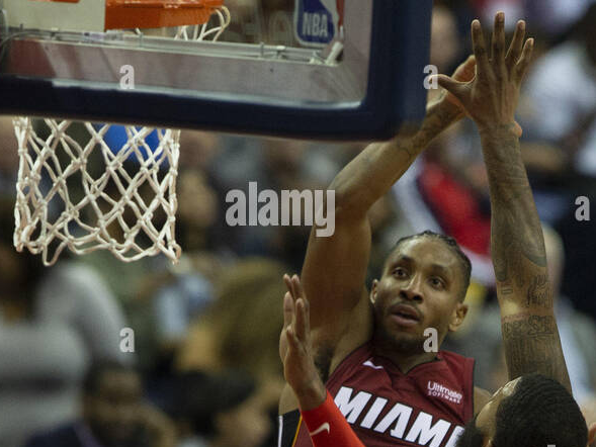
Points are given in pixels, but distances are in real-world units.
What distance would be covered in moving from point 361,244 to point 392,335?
299mm

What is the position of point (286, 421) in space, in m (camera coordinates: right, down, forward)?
(-0.03, 0.53, 10.35)

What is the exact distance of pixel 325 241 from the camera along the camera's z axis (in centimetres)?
995

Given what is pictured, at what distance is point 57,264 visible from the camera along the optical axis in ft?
50.2

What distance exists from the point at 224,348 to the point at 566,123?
494 centimetres

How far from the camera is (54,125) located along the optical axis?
31.3ft

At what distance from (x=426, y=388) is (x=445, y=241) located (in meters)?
0.40

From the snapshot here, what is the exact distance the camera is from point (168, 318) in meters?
16.4

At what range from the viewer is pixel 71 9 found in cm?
885

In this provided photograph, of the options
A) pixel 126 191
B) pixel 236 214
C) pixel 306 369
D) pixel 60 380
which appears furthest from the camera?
pixel 236 214

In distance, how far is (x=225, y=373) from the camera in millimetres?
15260

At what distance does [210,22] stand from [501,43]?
95 centimetres

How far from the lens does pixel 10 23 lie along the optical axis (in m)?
8.69

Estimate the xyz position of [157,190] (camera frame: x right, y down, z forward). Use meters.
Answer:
(-0.36, -0.08, 9.91)

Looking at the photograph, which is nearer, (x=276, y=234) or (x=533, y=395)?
(x=533, y=395)

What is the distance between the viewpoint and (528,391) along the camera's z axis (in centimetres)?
880

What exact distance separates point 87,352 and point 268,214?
2568 millimetres

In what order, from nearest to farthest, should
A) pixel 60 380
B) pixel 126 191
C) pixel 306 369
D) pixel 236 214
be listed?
pixel 306 369, pixel 126 191, pixel 60 380, pixel 236 214

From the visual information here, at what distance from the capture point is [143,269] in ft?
54.4

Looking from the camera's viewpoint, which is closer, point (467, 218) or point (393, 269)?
point (393, 269)

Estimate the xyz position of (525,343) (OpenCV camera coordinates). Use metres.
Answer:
(0.58, 0.30, 9.84)

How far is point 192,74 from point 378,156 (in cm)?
150

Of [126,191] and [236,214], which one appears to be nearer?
[126,191]
